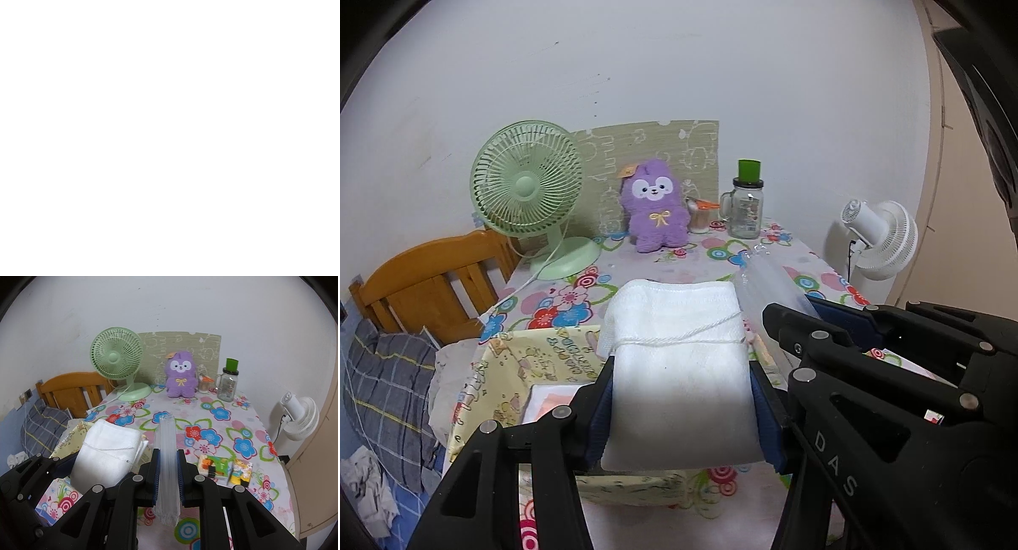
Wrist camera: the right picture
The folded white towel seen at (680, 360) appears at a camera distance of 105 mm.
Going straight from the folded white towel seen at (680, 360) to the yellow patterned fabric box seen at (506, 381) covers 241 mm.
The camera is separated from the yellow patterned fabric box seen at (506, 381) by 230 mm.
